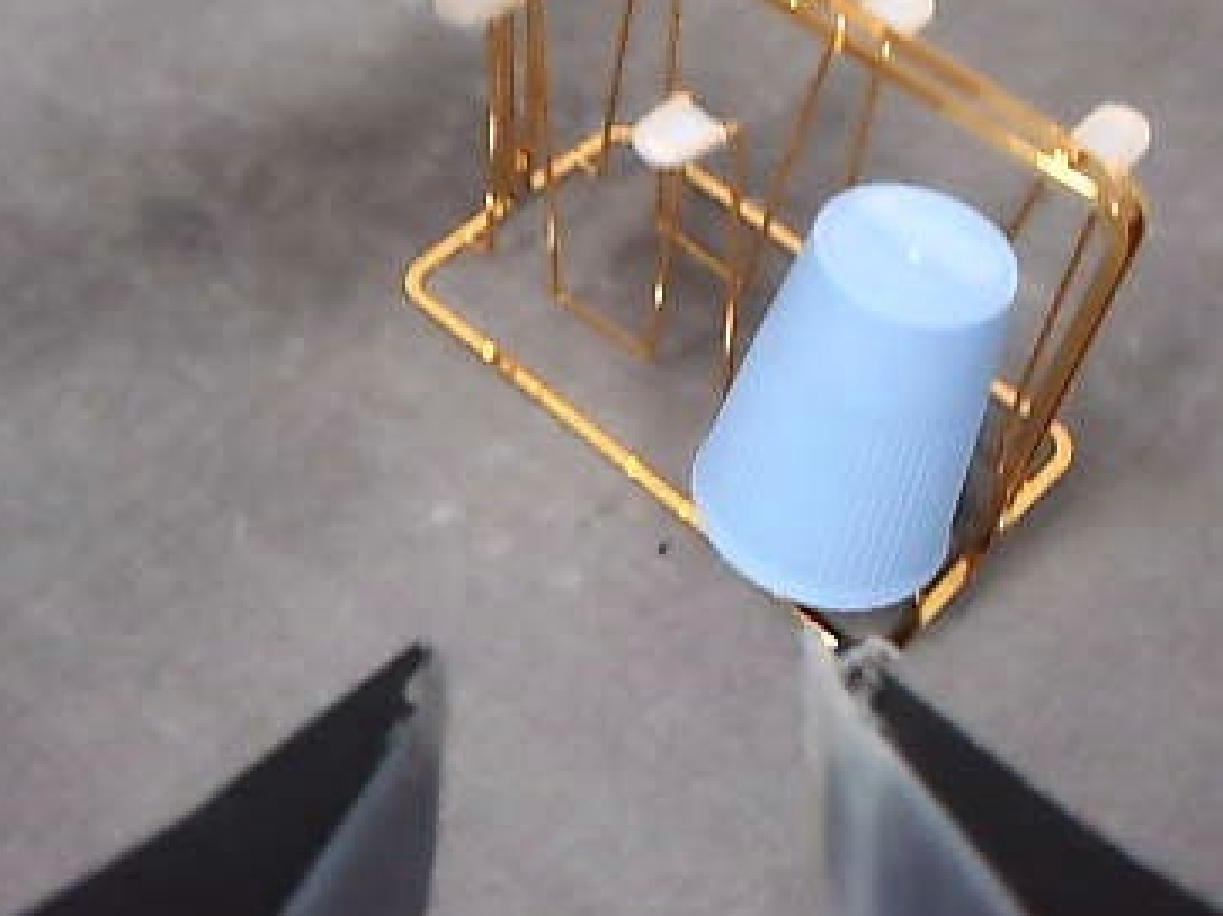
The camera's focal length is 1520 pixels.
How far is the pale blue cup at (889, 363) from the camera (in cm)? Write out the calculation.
Physical size ≈ 12.4 cm
Opposite edges: (780, 591), (965, 208)
Size in pixels = sqrt((965 - 780)^2 + (591 - 208)^2) = 425 px
Depth = focal length * physical size / size in pixels = 1520 * 12.4 / 425 = 44.3 cm
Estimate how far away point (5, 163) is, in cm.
57.9
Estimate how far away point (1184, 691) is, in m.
0.494
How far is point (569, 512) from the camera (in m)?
0.513
